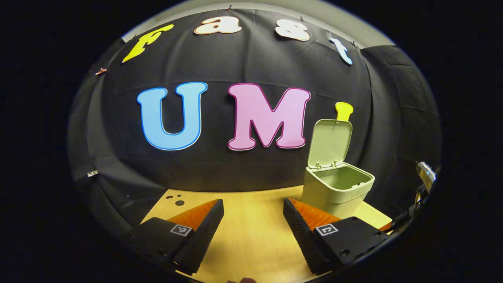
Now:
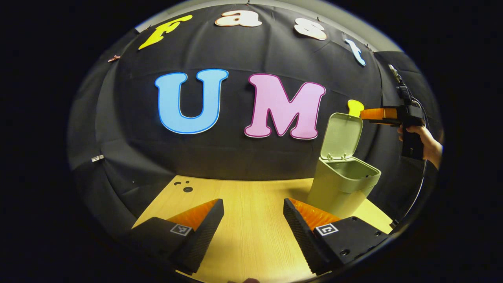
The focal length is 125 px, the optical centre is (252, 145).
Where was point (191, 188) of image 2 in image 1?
[183, 202]
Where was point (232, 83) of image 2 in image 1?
[212, 96]
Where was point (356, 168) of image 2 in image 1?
[348, 174]
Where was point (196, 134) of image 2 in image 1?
[181, 150]
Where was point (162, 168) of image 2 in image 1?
[153, 182]
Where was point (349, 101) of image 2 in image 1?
[337, 104]
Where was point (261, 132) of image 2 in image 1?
[246, 145]
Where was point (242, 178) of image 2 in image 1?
[232, 190]
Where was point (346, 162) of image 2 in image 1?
[337, 168]
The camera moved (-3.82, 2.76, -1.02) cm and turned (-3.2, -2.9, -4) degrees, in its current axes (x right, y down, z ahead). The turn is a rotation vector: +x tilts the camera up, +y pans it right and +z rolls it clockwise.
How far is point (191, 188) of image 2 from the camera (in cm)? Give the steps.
Match in image 1: (183, 202)
Lens distortion: too large to triangulate
Depth by eye ~ 55.7 cm
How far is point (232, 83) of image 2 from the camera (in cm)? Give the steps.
Match in image 1: (212, 96)
Lens distortion: too large to triangulate
Depth by eye ~ 43.3 cm
